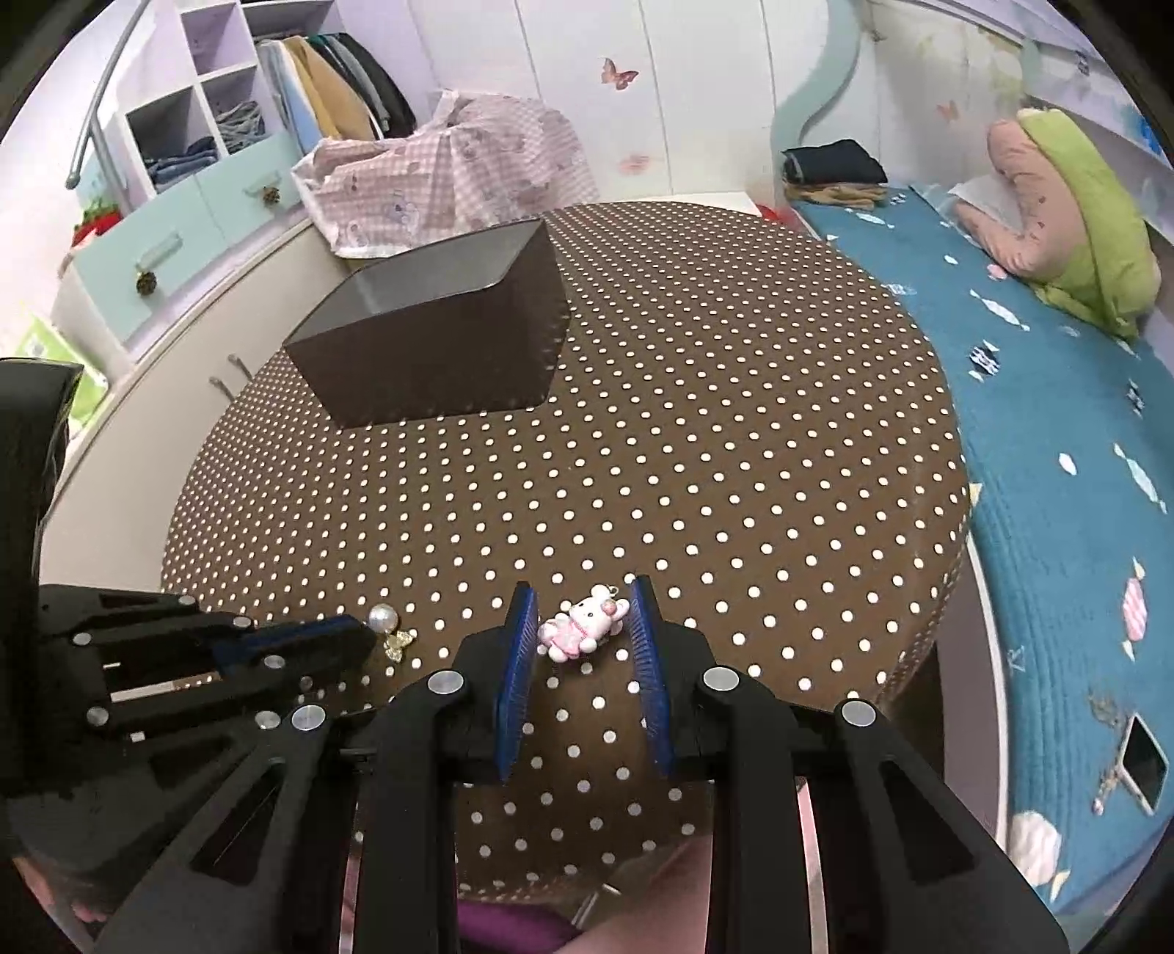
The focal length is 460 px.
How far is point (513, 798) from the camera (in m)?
0.111
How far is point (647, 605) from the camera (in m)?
0.106
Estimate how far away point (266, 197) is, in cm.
77.6
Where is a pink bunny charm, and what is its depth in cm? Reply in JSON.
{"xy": [572, 634], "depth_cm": 12.2}
